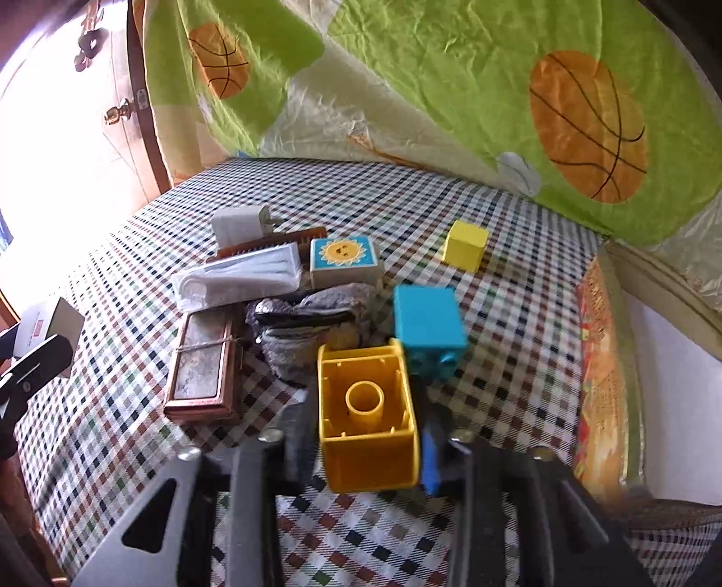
Considering only the image's vertical axis, the way the blue bear brick at (429, 328) lies from the yellow block at (367, 422) is up.
toward the blue bear brick at (429, 328), the camera-relative depth direction for the yellow cube at (465, 243): closer
toward the yellow cube at (465, 243), the camera-relative depth direction for the yellow block at (367, 422): farther
the on-screen vertical direction for getting the yellow cube at (465, 243) to the yellow block at (367, 422) is down
